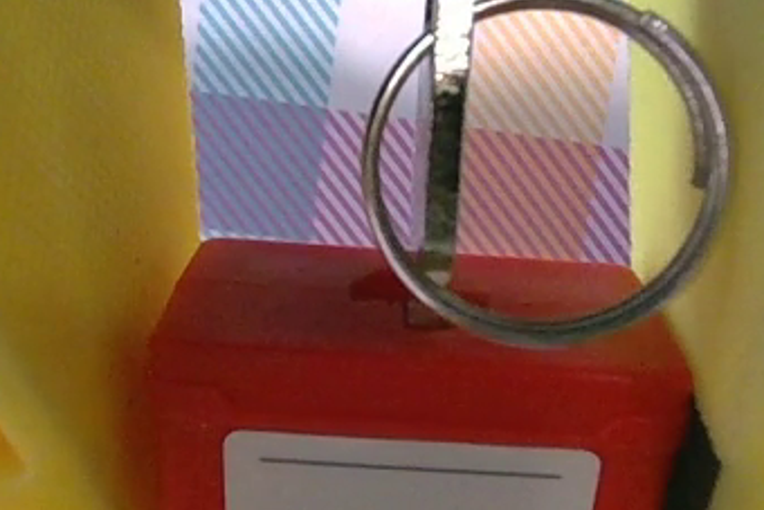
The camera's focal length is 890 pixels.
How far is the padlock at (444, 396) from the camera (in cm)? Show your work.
True size: about 3.8 cm
Edges: (148, 377), (688, 412)
Size in pixels = sqrt((688 - 148)^2 + (412 - 377)^2) = 541 px
Depth = focal length * true size / size in pixels = 890 * 3.8 / 541 = 6.3 cm
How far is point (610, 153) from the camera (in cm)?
55.9
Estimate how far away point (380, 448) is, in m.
0.06
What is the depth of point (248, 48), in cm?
55.9
